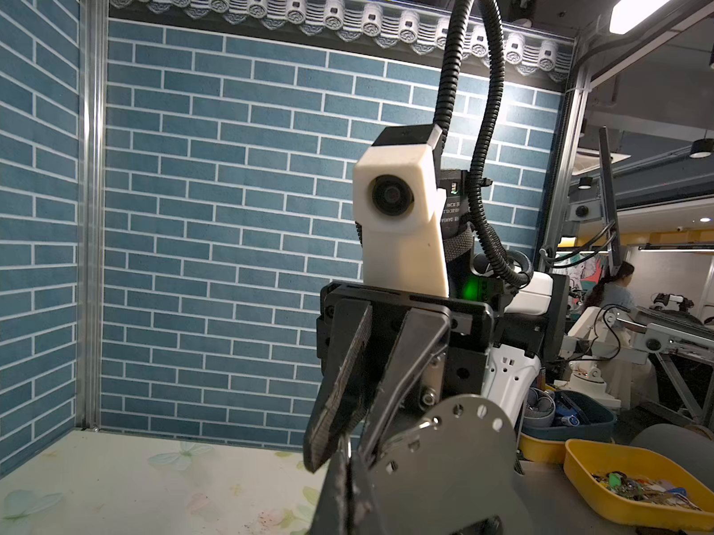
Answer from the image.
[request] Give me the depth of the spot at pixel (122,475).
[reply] Approximately 51.3 cm.
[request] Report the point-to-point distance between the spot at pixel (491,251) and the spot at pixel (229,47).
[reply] Approximately 70.9 cm.
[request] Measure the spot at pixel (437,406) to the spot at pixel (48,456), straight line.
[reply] Approximately 80.6 cm.
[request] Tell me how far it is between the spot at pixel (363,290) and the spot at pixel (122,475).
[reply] Approximately 66.0 cm.
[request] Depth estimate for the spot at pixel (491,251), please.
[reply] Approximately 22.8 cm.
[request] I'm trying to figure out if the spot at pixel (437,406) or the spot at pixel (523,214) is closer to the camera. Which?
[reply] The spot at pixel (437,406).
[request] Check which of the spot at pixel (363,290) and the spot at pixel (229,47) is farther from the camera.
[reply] The spot at pixel (229,47).
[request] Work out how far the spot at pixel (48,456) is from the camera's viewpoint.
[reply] Approximately 53.1 cm.
